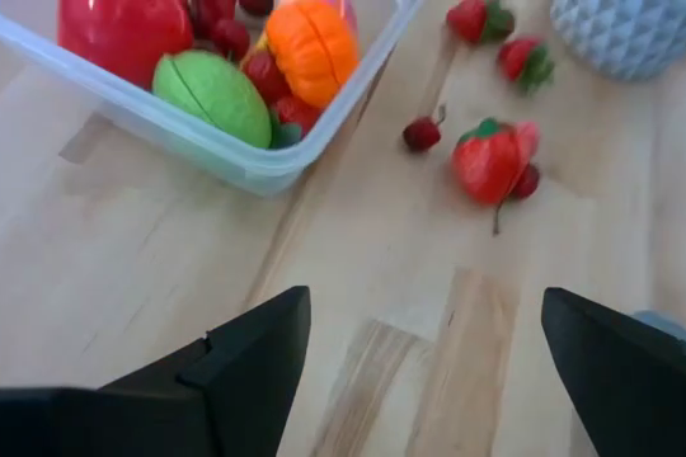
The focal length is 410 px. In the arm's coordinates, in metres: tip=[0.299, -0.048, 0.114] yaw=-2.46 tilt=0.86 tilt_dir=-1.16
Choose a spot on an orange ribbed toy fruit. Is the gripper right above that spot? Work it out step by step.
Orange ribbed toy fruit: at (309, 36)
Where the gripper would land: (344, 370)
Offset right in the picture ≈ -0.040 m
Offset up in the picture ≈ 0.144 m
Picture right, in the arm's axes = (cos(yaw), sin(yaw)) = (cos(-2.46), sin(-2.46)) = (-0.777, -0.630)
Picture up, in the arm's axes = (-sin(yaw), cos(yaw)) = (0.630, -0.777)
Move = offset right · picture right + offset up · picture up = -0.040 · (-0.777, -0.630) + 0.144 · (0.630, -0.777) = (0.122, -0.087) m
Goal = tip + move = (0.299, -0.048) + (0.122, -0.087) = (0.421, -0.135) m
Distance to move = √(0.122² + (-0.087)²) = 0.150 m
Lined up (within 0.02 m)? 0.150 ≥ 0.02, so no
